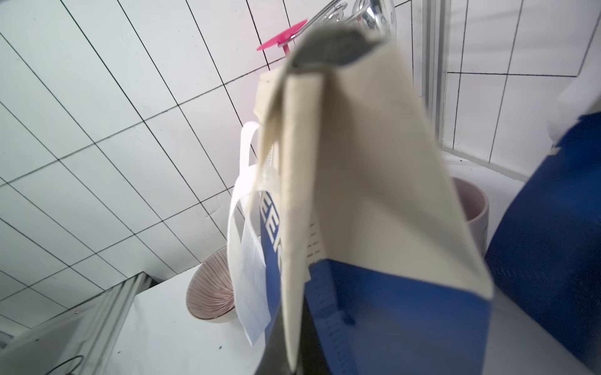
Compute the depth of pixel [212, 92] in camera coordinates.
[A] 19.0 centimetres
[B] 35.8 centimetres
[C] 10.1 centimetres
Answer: [B]
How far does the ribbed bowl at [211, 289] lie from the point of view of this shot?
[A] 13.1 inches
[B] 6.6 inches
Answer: [A]
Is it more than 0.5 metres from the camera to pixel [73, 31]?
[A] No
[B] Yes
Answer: [A]
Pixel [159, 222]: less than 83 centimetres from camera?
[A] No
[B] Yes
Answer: [B]
